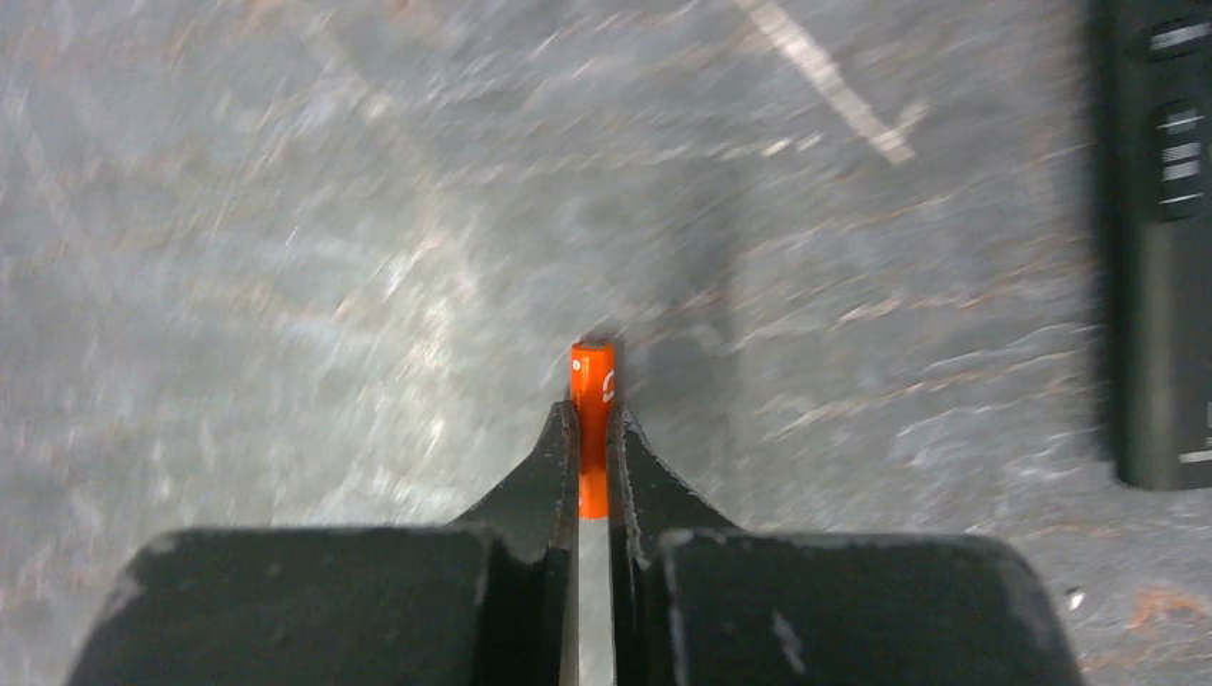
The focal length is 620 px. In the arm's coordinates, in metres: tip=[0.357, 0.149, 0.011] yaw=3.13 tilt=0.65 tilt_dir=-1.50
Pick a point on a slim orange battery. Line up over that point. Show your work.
Slim orange battery: at (590, 375)
Going straight down, the gripper lands at: (597, 409)
Gap right in the picture ~ -0.001 m
Gap up in the picture ~ 0.012 m
Picture right, in the arm's axes = (cos(yaw), sin(yaw)) = (cos(3.13), sin(3.13)) = (-1.000, 0.012)
Picture up, in the arm's axes = (-sin(yaw), cos(yaw)) = (-0.012, -1.000)
Move = gap right * picture right + gap up * picture up = -0.001 * (-1.000, 0.012) + 0.012 * (-0.012, -1.000) = (0.001, -0.012) m
Goal = tip + move = (0.357, 0.149) + (0.001, -0.012) = (0.358, 0.137) m
Distance to move = sqrt(0.001**2 + (-0.012)**2) = 0.012 m
Lined up before the move (within 0.02 m)? 0.012 < 0.02, so yes
